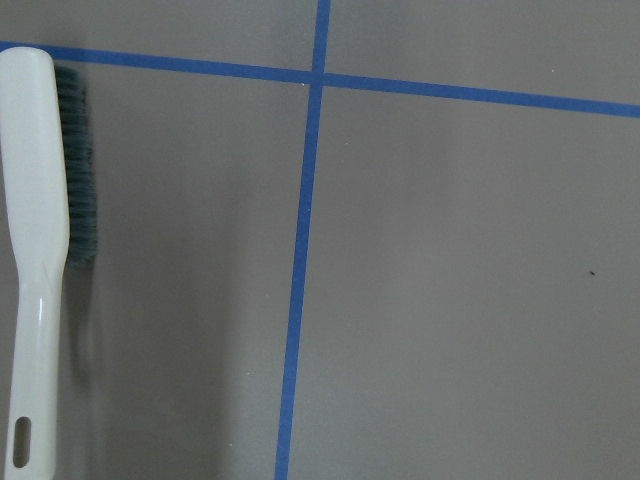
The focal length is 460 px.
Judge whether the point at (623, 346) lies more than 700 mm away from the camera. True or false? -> False
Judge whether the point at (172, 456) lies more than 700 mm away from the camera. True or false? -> False
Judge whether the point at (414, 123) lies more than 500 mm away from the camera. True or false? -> False
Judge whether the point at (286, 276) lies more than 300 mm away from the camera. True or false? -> True
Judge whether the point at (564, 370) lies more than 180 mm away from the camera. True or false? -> True
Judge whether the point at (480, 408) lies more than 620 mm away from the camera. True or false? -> False
